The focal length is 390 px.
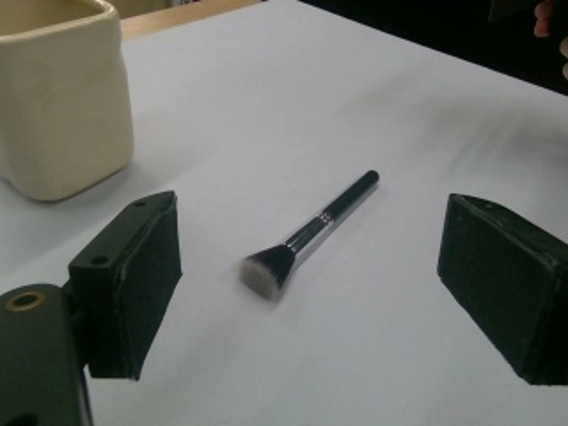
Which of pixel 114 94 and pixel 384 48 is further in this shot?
pixel 384 48

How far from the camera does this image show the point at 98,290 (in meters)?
0.067

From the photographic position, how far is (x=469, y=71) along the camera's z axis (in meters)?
0.517

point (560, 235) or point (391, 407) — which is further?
point (560, 235)

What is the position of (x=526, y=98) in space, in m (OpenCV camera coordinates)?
(0.298, -0.141, 0.481)

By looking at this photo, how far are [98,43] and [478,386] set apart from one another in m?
0.278

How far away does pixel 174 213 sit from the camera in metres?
0.098

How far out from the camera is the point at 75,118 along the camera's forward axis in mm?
218

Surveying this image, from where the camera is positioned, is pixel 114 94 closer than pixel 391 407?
No

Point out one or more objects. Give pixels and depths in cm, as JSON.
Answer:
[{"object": "brush", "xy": [313, 236], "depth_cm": 25.5}, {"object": "cup", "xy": [38, 91], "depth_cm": 19.2}]

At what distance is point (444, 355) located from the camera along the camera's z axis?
219 millimetres

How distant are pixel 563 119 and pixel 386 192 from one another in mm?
292

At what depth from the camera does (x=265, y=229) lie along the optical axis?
0.868 feet

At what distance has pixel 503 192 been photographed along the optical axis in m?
0.342

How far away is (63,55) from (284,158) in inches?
7.04

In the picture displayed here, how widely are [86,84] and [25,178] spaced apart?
0.222 feet

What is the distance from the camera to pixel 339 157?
341 mm

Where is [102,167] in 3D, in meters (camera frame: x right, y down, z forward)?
(-0.123, -0.031, 0.256)
